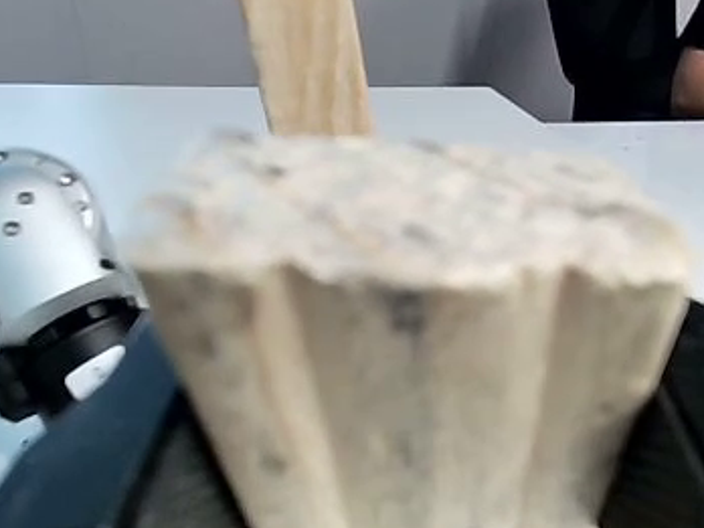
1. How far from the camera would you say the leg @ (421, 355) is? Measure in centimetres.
The depth of the leg @ (421, 355) is 5.7 centimetres.
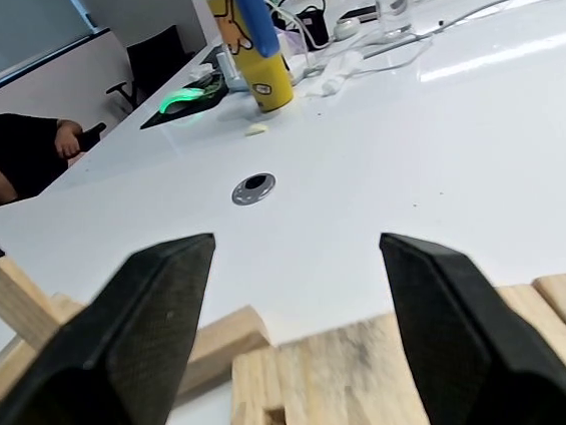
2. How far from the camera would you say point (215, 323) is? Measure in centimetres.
The depth of point (215, 323) is 20.6 centimetres.
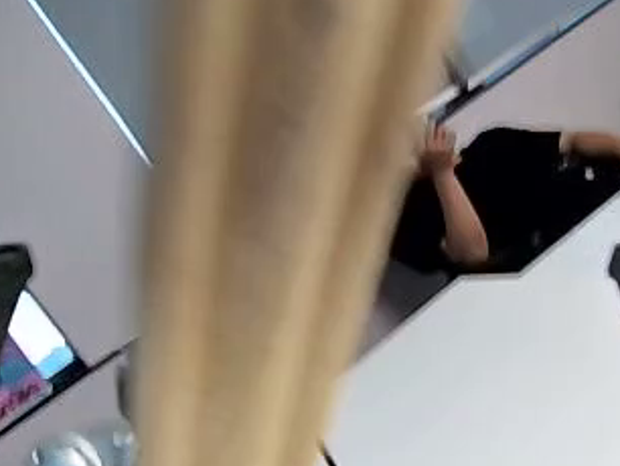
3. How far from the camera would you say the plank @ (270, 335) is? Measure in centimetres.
The depth of the plank @ (270, 335) is 11.2 centimetres.
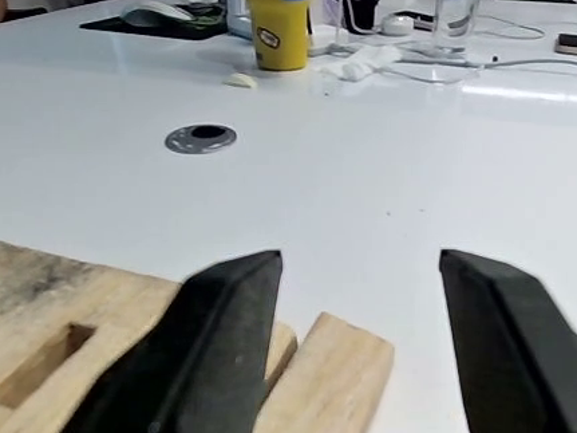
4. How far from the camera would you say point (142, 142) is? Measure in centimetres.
The depth of point (142, 142) is 38.0 centimetres.
